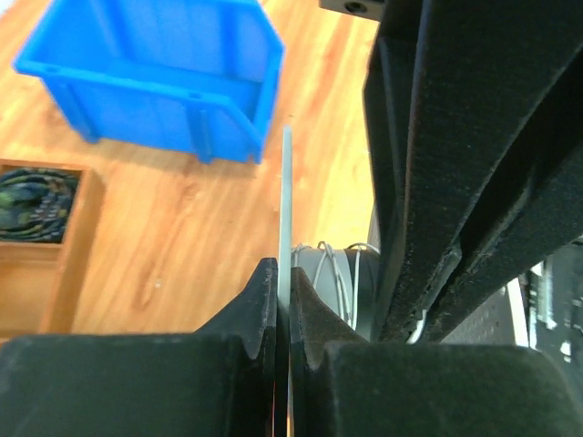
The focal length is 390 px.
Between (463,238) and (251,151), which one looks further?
(251,151)

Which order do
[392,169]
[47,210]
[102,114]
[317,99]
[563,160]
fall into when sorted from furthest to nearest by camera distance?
[317,99], [102,114], [47,210], [392,169], [563,160]

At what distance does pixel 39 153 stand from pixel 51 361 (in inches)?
19.80

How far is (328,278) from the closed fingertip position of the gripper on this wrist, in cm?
2.6

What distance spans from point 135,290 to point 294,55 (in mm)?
378

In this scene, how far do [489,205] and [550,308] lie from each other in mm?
446

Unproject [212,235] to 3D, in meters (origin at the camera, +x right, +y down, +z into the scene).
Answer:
(-0.085, 0.018, 0.425)

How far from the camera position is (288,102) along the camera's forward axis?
1.691ft

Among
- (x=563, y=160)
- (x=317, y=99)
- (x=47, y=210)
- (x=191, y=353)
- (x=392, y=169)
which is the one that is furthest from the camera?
(x=317, y=99)

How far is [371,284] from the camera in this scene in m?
0.167

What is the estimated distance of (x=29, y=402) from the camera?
30mm

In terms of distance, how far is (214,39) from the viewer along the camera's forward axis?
472mm

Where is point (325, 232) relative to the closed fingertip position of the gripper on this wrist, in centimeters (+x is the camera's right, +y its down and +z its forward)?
(4.1, -0.4, 29.1)

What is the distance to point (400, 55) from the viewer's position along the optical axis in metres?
0.089

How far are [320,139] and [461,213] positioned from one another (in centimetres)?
43.9

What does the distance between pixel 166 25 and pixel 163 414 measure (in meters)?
0.516

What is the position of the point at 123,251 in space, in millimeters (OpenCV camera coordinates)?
(-176, 35, 407)

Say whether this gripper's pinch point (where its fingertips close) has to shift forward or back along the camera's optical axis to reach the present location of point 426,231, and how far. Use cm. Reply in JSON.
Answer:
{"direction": "back", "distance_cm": 7.8}

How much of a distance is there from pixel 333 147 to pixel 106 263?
0.962ft

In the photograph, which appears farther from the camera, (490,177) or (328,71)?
(328,71)

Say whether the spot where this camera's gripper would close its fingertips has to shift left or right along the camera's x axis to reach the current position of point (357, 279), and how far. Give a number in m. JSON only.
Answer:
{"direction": "right", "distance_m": 0.031}

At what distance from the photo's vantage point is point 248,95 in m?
0.512

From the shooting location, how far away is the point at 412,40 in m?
0.088

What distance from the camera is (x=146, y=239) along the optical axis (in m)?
0.415

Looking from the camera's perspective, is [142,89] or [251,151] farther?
[251,151]

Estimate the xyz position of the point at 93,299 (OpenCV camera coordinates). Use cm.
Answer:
(-19.6, 8.1, 38.3)

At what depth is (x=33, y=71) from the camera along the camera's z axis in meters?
0.358
